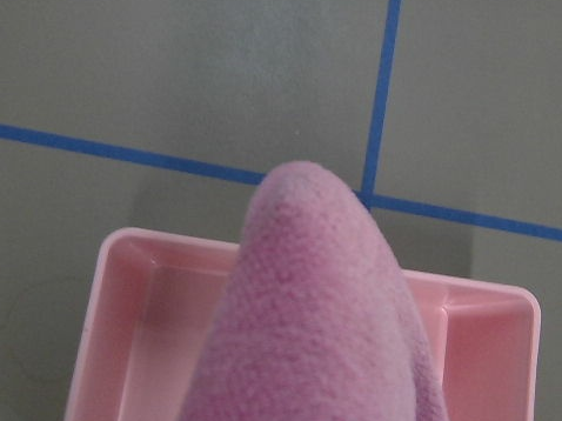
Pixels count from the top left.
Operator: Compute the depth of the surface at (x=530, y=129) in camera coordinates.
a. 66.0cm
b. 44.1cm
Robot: b
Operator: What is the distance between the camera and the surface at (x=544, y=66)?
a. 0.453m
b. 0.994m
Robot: a
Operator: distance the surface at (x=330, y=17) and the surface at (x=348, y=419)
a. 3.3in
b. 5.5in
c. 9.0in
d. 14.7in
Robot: d
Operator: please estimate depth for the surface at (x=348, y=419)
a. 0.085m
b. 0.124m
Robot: b
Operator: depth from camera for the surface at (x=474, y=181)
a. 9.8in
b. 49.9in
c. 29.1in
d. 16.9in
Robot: d
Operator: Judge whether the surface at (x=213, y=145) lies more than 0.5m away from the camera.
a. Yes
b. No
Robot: b
